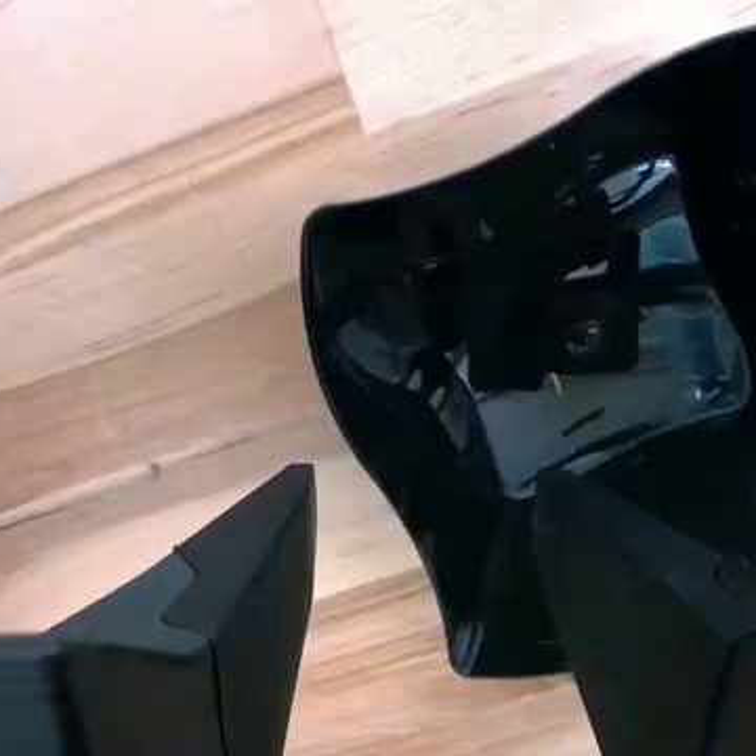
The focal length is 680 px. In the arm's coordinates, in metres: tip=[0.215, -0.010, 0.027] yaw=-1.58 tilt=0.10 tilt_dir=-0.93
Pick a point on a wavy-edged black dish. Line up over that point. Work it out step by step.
Wavy-edged black dish: at (685, 381)
Spot straight below the gripper: (426, 474)
Offset right in the picture ≈ 0.047 m
Offset up in the picture ≈ 0.015 m
Picture right, in the arm's axes = (cos(yaw), sin(yaw)) = (cos(-1.58), sin(-1.58)) = (-0.009, -1.000)
Picture up, in the arm's axes = (-sin(yaw), cos(yaw)) = (1.000, -0.009)
Move = offset right × picture right + offset up × picture up = 0.047 × (-0.009, -1.000) + 0.015 × (1.000, -0.009) = (0.015, -0.047) m
Goal = tip + move = (0.215, -0.010) + (0.015, -0.047) = (0.230, -0.057) m
Distance to move = √(0.015² + (-0.047)²) = 0.049 m
Lined up before the move (within 0.02 m)? 0.049 ≥ 0.02, so no
